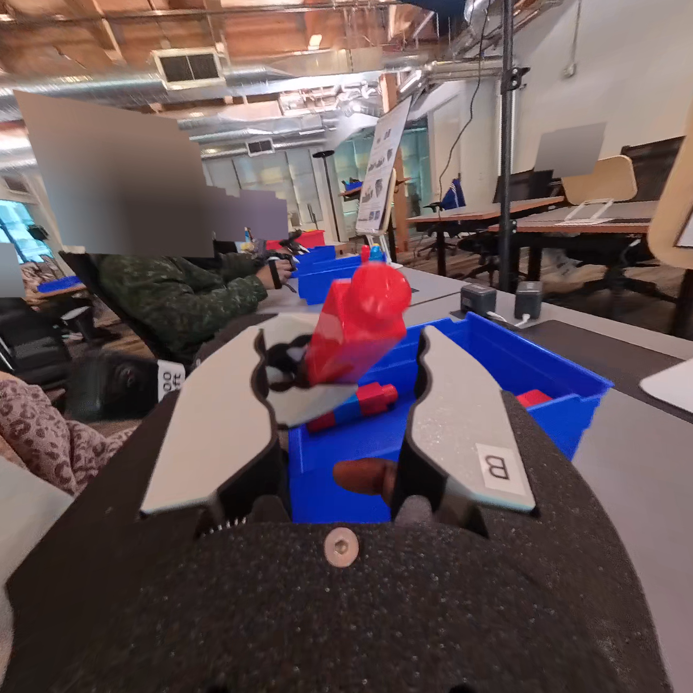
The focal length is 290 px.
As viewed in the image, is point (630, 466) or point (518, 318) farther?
point (518, 318)

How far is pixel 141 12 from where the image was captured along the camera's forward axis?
3117mm

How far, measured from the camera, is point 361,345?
0.135 m

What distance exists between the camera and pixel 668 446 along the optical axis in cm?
29.7

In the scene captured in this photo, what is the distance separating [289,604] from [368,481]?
0.108m

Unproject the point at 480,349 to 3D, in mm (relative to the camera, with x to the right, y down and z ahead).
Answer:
(192, 5, 417)

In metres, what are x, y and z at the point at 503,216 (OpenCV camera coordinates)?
(0.400, -0.333, 0.742)

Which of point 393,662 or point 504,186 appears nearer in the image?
point 393,662

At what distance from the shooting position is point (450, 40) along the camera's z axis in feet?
13.500

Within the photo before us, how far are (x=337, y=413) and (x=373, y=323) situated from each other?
0.301m

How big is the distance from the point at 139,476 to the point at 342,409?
34.8 centimetres

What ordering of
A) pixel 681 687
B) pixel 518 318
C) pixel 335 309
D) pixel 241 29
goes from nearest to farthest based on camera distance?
pixel 335 309
pixel 681 687
pixel 518 318
pixel 241 29

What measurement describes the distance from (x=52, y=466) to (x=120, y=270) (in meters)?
0.750

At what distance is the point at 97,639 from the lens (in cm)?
4.0

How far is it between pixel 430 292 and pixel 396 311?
0.794 m

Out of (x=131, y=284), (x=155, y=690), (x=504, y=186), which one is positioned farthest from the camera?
(x=131, y=284)

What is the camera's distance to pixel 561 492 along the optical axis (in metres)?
0.063

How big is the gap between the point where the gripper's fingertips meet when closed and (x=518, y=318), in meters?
0.596

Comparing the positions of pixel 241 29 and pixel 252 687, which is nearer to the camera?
pixel 252 687

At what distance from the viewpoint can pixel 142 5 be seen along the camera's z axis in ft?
10.505

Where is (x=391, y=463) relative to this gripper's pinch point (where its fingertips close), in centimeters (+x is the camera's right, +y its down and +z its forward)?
(2.4, 6.8, 0.3)

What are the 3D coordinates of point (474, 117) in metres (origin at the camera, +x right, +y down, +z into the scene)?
(2.194, -3.934, 4.986)

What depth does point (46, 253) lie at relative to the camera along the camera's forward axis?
15.100 ft

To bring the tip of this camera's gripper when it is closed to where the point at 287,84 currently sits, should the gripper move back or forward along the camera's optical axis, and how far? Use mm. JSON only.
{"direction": "forward", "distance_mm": 3814}

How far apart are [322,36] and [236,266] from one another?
15.829ft

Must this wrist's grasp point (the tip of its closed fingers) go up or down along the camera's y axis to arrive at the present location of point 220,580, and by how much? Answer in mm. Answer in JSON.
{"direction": "down", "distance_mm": 45}

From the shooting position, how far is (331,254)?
155.5 cm
